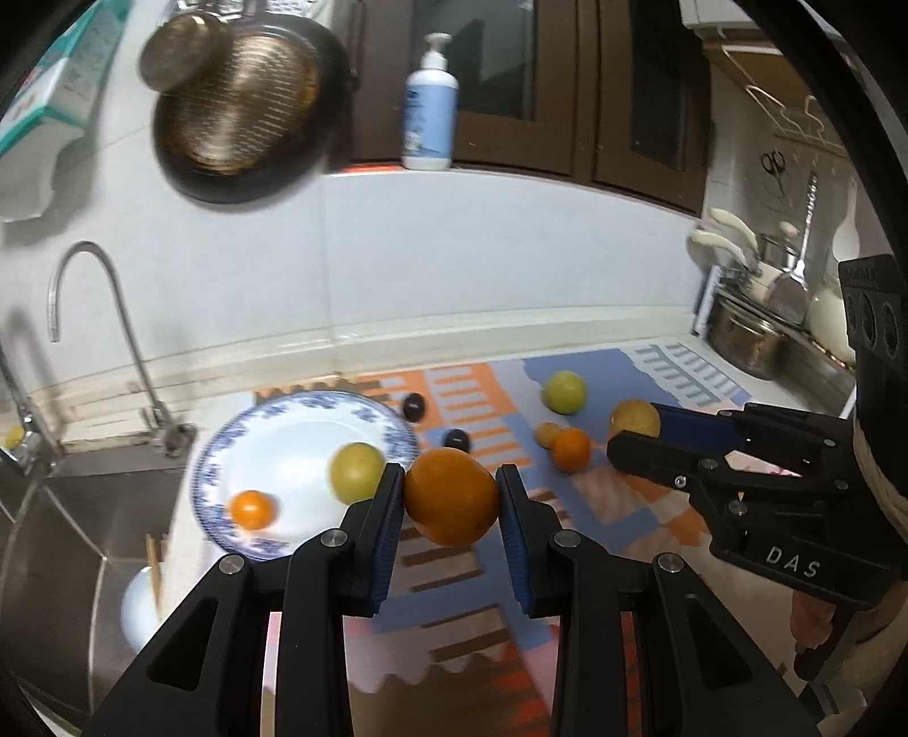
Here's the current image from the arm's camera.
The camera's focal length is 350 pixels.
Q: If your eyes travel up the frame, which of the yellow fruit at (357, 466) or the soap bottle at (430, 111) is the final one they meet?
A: The soap bottle
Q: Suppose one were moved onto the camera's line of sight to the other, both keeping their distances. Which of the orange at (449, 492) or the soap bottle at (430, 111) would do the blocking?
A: The orange
